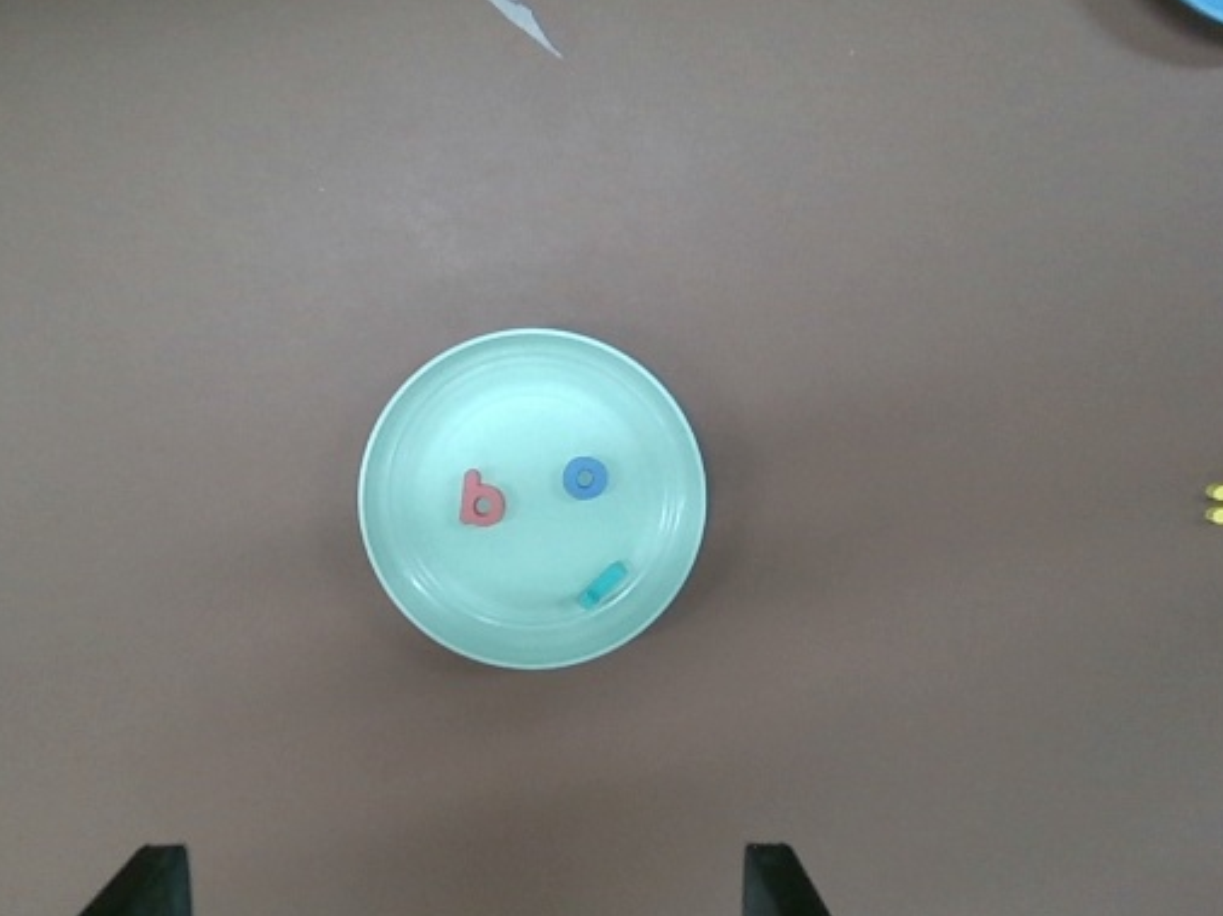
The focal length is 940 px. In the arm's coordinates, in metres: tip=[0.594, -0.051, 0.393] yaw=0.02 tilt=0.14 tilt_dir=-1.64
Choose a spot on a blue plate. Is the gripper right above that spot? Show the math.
Blue plate: at (530, 470)
Where the gripper would land: (519, 464)
Offset right in the picture: about 0.007 m
Offset up in the picture: about -0.004 m
Picture right, in the arm's axes = (cos(yaw), sin(yaw)) = (cos(0.02), sin(0.02)) = (1.000, 0.020)
Picture up, in the arm's axes = (-sin(yaw), cos(yaw)) = (-0.020, 1.000)
Move = offset right * picture right + offset up * picture up = 0.007 * (1.000, 0.020) + (-0.004) * (-0.020, 1.000) = (0.007, -0.004) m
Target = tip + move = (0.594, -0.051) + (0.007, -0.004) = (0.601, -0.055) m
Length of the move = sqrt(0.007^2 + (-0.004)^2) = 0.008 m
Lined up (within 0.02 m)? 0.008 < 0.02, so yes
